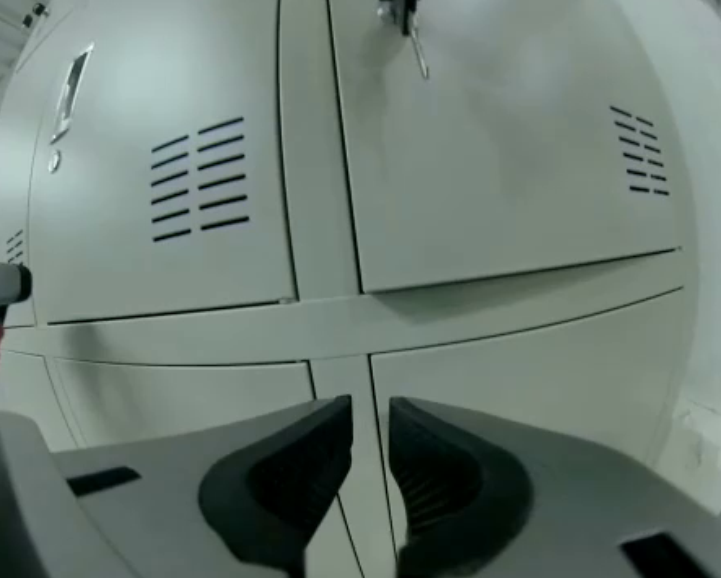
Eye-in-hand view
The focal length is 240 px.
**What's the camera's distance to the spot at column 287, row 108? Report lengths in cm. No need to be exact. Use a full sentence.**
Measured from the camera, the spot at column 287, row 108 is 12 cm away.

**Range to the spot at column 482, row 228? Report lengths in cm. No need to be exact. Use a full sentence.**
The photo places the spot at column 482, row 228 at a depth of 11 cm.

**I'm trying to figure out if the spot at column 218, row 336 or the spot at column 415, row 109 is closer to the camera. Which? Use a full sentence.**
In this photo, of the spot at column 218, row 336 and the spot at column 415, row 109, the one closer to the camera is the spot at column 415, row 109.

**What is the depth value of the spot at column 370, row 127? Report lengths in cm. No need to be exact. Use a full sentence.**
The camera is separated from the spot at column 370, row 127 by 10 cm.

